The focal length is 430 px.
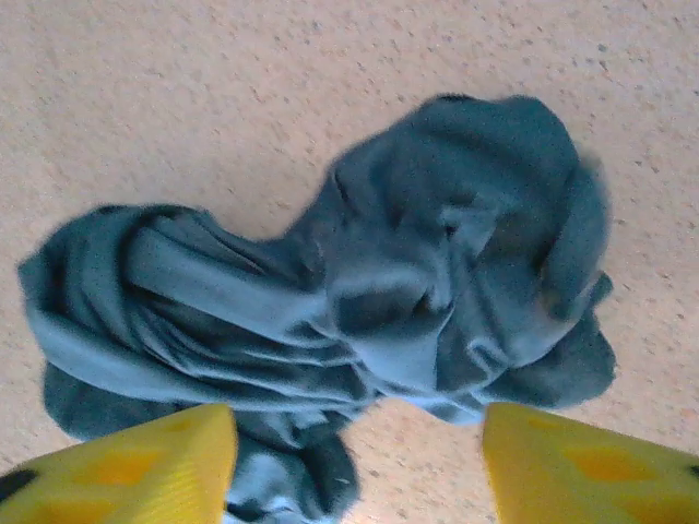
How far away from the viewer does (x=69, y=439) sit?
286 mm

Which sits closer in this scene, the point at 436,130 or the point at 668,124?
the point at 436,130

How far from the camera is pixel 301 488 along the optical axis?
0.693 feet

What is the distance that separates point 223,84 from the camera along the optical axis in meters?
0.288

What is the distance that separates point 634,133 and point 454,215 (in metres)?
0.128

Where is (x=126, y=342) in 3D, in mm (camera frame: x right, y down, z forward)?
(-100, 34, 188)

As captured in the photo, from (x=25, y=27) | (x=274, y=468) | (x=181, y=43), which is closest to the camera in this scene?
(x=274, y=468)

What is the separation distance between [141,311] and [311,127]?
0.489 ft

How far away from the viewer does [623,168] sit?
219 millimetres

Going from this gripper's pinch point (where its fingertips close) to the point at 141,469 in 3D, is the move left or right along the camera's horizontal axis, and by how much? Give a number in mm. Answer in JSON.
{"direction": "left", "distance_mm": 36}

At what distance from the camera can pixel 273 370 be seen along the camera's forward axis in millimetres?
194

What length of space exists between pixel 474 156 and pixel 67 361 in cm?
20.5

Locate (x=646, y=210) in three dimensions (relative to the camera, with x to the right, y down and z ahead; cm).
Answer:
(14.9, -2.8, 21.4)

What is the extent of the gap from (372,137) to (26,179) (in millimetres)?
271

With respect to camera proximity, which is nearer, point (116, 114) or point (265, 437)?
point (265, 437)

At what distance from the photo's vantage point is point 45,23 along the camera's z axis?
0.338 meters

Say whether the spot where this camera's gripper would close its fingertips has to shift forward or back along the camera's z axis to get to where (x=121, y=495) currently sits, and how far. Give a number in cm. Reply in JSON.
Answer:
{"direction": "back", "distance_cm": 3.4}

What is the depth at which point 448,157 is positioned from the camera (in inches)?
6.96

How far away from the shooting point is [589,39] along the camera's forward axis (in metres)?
0.230

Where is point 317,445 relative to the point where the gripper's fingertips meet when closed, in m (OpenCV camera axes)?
(-0.019, 0.061, 0.134)

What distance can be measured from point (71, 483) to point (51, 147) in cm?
34.1

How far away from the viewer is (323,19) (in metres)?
0.274

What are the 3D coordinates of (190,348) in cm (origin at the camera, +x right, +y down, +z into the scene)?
(-7.2, 3.7, 19.0)

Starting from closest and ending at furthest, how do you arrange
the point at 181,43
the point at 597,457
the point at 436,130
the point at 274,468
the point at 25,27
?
the point at 597,457, the point at 436,130, the point at 274,468, the point at 181,43, the point at 25,27

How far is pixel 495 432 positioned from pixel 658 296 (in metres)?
0.173

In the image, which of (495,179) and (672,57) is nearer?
(495,179)

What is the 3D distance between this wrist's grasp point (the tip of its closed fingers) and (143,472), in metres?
0.043
